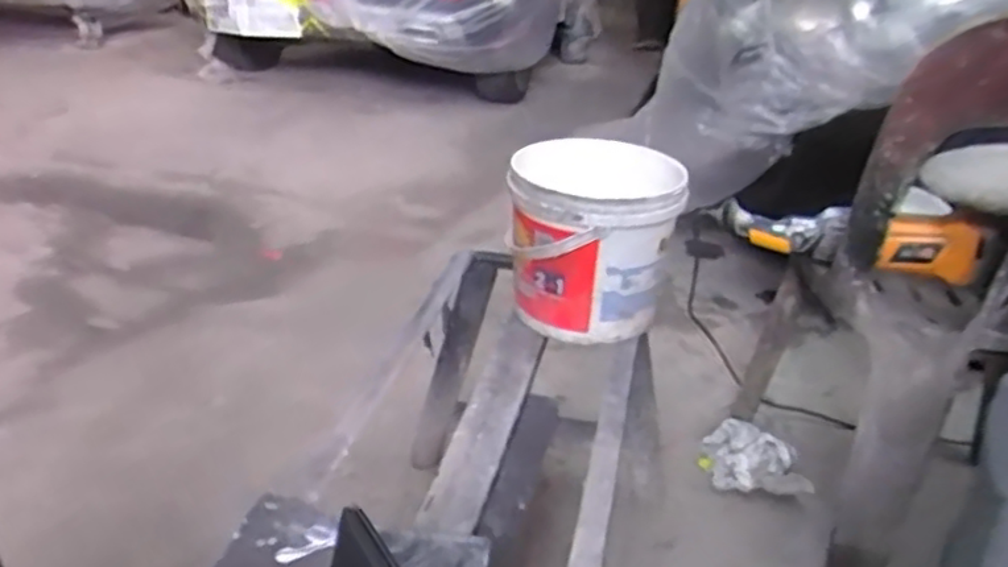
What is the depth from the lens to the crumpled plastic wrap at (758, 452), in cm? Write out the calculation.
Edge pixels: (702, 439), (814, 491)
Real size across the line of sight: about 19.6 cm
Apparent size = sqrt((814 - 702)^2 + (491 - 439)^2) = 123 px
Focal length: about 790 px
Distance = focal length * real size / apparent size = 790 * 19.6 / 123 = 125.9 cm
